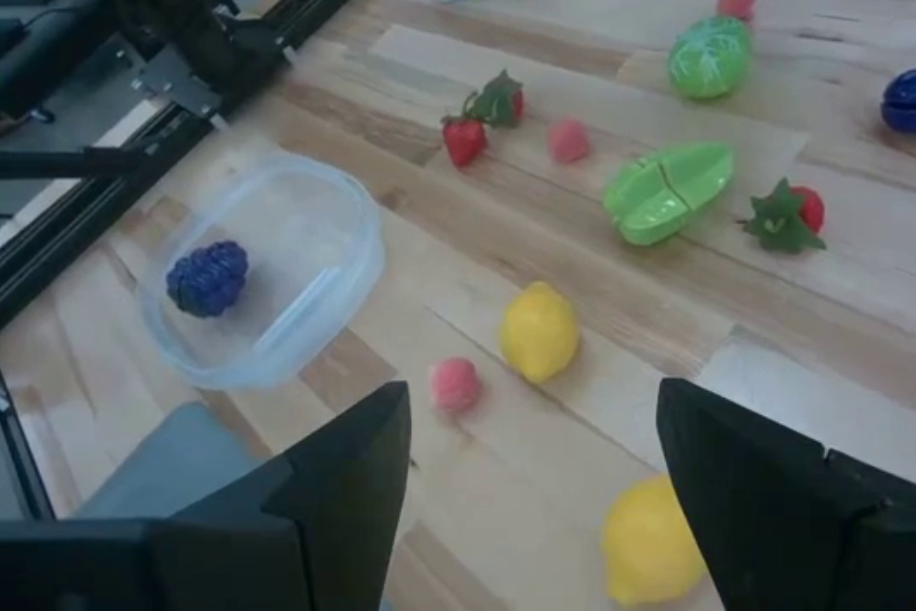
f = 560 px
Operator: To centre the purple berry at (207, 277) in view, should the wrist camera pan left or right?
Robot: left
Operator: If I tell a helper to swap the green cabbage-like ball at (711, 50) with the yellow lemon at (539, 333), in which direction would they carry the yellow lemon at (539, 333) across the image, left or right?
Robot: right
Operator: A gripper sweeps horizontally across the image from the left edge to the right edge. Which does it pass first, the yellow lemon at (539, 333) or the purple berry at (207, 277)?
Robot: the purple berry
Operator: A person stands opposite the camera, facing it. Is 'reach left from the strawberry at (464, 129)' the right advice for getting the green cabbage-like ball at (711, 50)?
Robot: yes
